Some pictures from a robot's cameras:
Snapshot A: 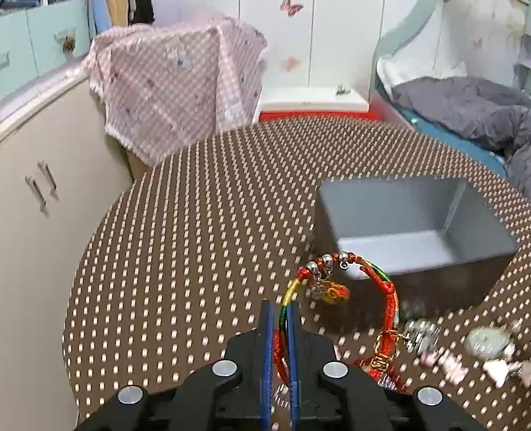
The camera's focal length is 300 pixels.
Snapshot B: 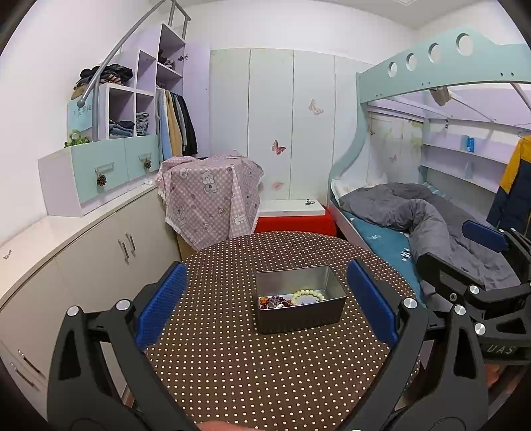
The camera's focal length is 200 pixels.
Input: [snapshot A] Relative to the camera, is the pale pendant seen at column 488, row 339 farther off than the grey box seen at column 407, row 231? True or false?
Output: False
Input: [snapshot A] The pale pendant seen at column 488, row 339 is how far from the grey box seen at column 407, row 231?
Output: Approx. 12.8 cm
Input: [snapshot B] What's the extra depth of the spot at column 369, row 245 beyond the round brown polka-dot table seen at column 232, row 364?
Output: Approx. 84.0 cm
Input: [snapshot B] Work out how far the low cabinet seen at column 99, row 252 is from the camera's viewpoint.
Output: Approx. 57.1 cm
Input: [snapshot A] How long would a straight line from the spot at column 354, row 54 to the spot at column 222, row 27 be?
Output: Approx. 96.3 cm
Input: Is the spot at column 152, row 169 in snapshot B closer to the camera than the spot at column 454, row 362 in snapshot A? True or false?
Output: False
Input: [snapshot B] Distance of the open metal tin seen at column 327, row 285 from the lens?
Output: Approx. 36.6 cm
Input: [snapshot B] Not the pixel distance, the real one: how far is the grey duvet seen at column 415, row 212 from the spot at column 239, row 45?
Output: Approx. 192.7 cm
